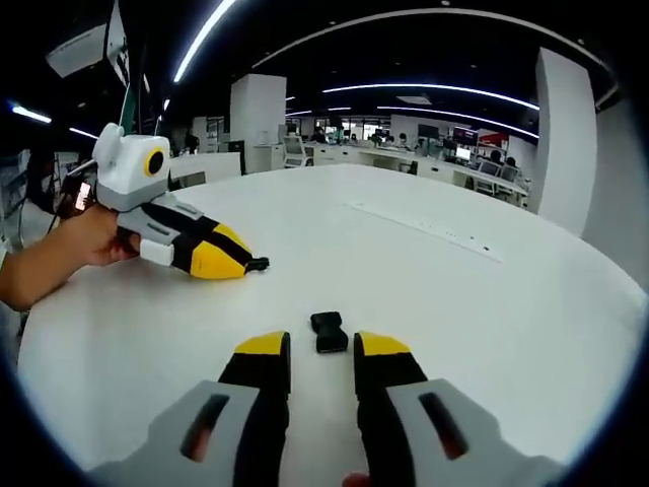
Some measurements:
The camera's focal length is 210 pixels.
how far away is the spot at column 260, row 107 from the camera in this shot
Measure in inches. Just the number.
150.1
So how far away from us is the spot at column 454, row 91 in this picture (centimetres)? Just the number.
326.4
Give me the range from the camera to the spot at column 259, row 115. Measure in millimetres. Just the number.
3870
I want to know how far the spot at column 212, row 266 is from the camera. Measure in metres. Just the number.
0.169
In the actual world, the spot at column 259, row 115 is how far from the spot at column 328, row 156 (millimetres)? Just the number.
2448
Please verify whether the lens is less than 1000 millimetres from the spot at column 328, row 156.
no
